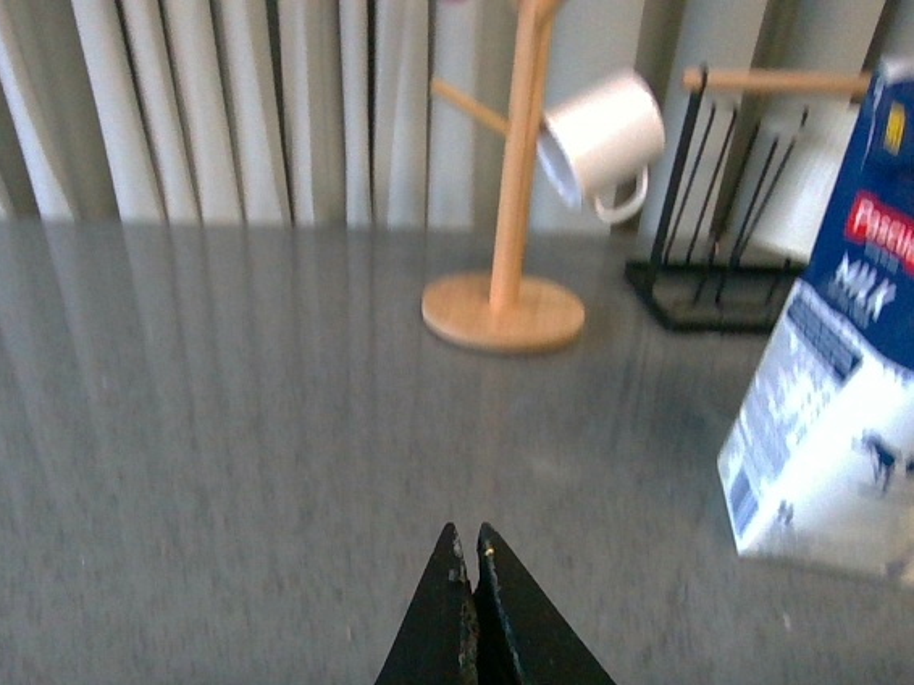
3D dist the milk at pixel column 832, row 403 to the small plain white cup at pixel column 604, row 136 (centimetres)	24.6
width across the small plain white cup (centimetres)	8.7
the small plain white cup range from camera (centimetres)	42.2
